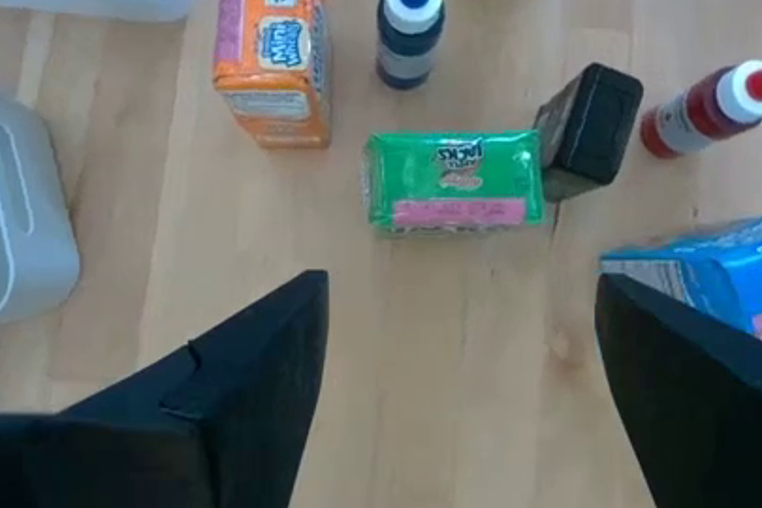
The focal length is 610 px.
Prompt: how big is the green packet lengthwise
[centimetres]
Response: 7.3 cm.

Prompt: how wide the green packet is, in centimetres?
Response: Around 3.9 cm, I'd say.

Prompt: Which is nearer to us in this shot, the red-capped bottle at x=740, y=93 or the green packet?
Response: The green packet is nearer the lens.

